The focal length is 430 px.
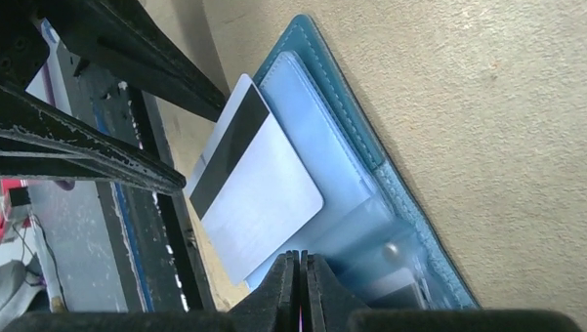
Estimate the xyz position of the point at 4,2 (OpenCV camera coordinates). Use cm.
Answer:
(-10.3, -5.9, 15.4)

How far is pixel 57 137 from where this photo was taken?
13.6 cm

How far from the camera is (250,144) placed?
156mm

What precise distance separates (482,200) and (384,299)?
4.4cm

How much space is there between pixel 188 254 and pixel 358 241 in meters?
0.15

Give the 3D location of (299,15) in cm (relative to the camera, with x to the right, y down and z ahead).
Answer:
(0.2, -5.0, 14.0)

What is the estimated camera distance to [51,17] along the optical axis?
0.16m

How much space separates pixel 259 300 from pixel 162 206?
188 millimetres

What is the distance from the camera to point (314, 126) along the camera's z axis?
132mm

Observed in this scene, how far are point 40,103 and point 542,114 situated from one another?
0.14 metres

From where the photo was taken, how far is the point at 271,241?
0.16m

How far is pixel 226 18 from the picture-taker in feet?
0.58

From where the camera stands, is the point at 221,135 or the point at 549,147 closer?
the point at 549,147

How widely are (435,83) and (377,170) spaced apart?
2.9 centimetres

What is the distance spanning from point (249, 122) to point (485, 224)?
3.40 inches

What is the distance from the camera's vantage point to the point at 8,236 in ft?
3.10

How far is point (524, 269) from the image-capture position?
97 mm

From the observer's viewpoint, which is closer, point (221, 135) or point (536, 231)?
point (536, 231)

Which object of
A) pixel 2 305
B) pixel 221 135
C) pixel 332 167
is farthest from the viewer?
pixel 2 305

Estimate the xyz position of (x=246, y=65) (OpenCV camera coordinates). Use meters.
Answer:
(-0.019, -0.040, 0.172)

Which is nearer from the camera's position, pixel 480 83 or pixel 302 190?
pixel 480 83

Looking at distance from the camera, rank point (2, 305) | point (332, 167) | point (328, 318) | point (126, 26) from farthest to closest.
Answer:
point (2, 305)
point (126, 26)
point (332, 167)
point (328, 318)
